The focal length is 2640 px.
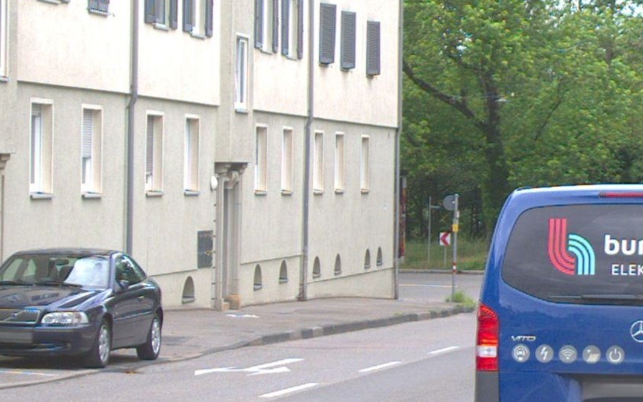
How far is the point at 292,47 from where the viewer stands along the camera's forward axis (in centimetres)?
5665

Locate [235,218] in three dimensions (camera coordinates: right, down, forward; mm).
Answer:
(-1687, 351, 51896)

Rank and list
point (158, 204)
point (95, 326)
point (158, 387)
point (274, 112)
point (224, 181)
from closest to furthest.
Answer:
point (158, 387) → point (95, 326) → point (158, 204) → point (224, 181) → point (274, 112)

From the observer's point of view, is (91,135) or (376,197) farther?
(376,197)

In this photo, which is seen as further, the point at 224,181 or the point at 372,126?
the point at 372,126

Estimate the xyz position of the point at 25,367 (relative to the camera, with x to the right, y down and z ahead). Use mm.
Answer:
(-3386, 1900, 30162)

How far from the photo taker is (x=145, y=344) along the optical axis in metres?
32.4

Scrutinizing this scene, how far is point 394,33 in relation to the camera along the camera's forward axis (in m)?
69.0

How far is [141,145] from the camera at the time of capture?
4465 centimetres

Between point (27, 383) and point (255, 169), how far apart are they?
86.3 feet

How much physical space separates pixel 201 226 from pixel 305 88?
9952 mm

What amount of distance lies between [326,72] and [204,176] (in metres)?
11.2

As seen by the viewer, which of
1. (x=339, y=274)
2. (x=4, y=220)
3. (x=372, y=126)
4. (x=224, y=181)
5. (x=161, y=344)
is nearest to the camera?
(x=161, y=344)

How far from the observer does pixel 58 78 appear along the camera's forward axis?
39.6m

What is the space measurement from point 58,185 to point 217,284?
10280 mm

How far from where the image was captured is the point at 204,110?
161ft

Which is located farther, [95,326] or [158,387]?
[95,326]

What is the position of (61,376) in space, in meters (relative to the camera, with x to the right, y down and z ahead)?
(-2.87, 1.92, 29.10)

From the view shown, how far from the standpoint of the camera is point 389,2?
2706 inches

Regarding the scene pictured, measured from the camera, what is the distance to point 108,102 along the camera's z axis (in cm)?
4247

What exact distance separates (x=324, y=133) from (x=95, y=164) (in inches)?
745

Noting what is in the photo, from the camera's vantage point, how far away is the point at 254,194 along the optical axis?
176 feet

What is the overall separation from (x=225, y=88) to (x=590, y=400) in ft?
121
